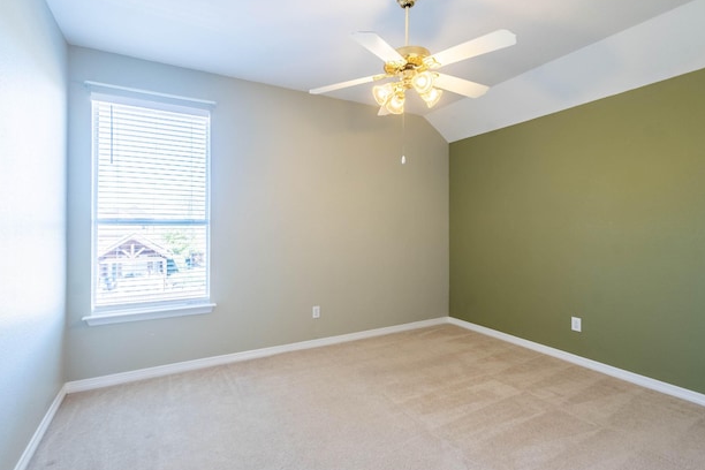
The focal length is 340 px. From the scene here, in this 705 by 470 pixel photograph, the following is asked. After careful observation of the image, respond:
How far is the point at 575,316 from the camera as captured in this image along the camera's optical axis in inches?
126

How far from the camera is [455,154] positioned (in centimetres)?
442

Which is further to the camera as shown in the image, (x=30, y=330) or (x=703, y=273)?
(x=703, y=273)

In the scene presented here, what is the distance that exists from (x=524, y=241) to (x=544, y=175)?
0.70m

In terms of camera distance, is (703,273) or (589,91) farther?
(589,91)

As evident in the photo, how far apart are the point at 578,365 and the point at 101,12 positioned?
15.0 ft

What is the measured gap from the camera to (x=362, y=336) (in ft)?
12.6

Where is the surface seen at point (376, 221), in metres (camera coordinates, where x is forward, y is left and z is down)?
(3.94, -0.27, -0.15)

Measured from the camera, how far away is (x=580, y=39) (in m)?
2.55

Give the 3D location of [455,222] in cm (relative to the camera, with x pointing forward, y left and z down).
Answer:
(443, -133, -16)

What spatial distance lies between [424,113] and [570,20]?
1979 mm

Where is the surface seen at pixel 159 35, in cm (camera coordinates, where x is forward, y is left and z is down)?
(244, 139, -144)

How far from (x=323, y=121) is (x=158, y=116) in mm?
1522

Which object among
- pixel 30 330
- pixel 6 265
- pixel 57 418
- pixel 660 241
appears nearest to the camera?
pixel 6 265

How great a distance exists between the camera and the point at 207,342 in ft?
9.96

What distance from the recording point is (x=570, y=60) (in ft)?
9.19

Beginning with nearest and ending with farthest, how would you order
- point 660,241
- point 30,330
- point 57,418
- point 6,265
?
point 6,265, point 30,330, point 57,418, point 660,241

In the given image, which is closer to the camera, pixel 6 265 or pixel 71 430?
pixel 6 265

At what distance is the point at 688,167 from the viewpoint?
2.51 meters

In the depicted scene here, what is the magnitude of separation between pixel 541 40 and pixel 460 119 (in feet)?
4.84

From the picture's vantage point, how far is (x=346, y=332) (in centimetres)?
376

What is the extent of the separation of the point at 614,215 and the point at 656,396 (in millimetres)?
1406

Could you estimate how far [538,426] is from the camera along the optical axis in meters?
2.13
